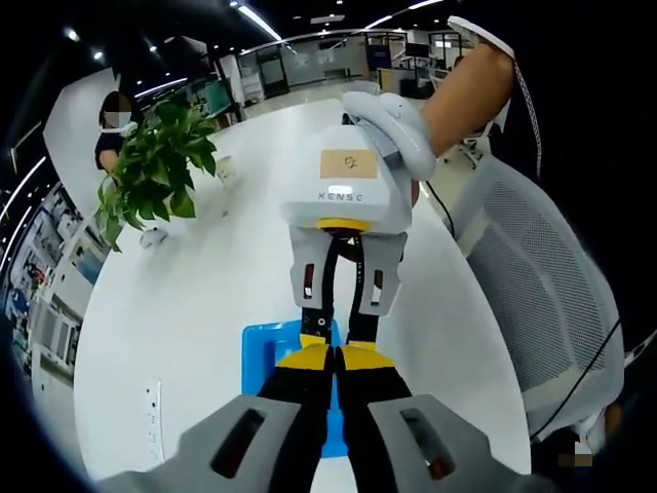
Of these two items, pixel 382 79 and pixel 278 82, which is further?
pixel 278 82

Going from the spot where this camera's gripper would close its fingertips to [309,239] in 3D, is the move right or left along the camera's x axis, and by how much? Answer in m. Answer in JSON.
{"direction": "left", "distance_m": 0.020}

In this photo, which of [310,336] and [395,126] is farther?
[310,336]

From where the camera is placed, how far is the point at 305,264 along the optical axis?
0.164m

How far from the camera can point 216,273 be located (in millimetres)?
388

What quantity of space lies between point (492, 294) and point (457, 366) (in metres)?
0.172

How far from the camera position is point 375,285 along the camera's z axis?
0.158m

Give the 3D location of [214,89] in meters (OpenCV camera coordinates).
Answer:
(-0.854, -1.143, 1.081)

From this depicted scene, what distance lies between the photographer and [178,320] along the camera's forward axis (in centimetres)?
32.5

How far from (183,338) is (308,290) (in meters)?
0.316

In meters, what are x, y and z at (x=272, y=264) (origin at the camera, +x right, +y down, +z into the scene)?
(-0.108, 0.030, 0.381)

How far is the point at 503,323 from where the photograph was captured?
27.3cm

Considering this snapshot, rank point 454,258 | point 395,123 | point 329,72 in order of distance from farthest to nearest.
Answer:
1. point 329,72
2. point 454,258
3. point 395,123

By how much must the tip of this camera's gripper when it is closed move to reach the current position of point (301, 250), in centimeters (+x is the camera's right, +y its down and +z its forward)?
(-2.7, -5.7, 4.7)

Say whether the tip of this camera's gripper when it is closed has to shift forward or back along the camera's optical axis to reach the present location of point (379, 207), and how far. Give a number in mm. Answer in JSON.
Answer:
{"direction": "back", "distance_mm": 25}

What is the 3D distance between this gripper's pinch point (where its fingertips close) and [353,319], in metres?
0.044

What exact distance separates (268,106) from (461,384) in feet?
17.481

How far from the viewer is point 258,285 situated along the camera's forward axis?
0.356 m

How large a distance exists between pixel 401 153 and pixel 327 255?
0.091 metres

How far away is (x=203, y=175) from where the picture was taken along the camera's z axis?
0.743m

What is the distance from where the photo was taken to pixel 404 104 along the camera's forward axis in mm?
83

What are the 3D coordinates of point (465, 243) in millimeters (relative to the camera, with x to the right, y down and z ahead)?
(263, -8, 370)

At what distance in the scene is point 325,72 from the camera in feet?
14.792

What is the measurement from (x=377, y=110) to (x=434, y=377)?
0.286 meters

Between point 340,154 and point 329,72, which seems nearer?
point 340,154

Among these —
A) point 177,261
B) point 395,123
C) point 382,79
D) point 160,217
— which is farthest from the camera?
point 382,79

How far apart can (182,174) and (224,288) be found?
10.78 inches
